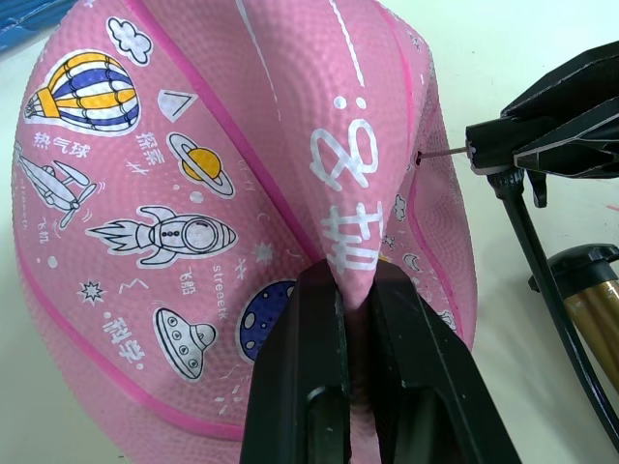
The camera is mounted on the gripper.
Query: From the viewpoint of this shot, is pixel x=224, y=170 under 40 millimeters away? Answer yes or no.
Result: No.
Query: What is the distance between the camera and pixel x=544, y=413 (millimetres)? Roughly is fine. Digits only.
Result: 189
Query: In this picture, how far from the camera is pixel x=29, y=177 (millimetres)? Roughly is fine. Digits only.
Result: 91
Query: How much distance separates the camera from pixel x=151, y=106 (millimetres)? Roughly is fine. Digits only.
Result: 97
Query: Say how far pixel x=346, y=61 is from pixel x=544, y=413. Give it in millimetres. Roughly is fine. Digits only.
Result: 205
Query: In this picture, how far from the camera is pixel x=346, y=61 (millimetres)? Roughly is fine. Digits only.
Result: 67
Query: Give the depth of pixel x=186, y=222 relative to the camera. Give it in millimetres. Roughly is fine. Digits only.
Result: 92
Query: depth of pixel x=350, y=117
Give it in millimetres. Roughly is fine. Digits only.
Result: 64
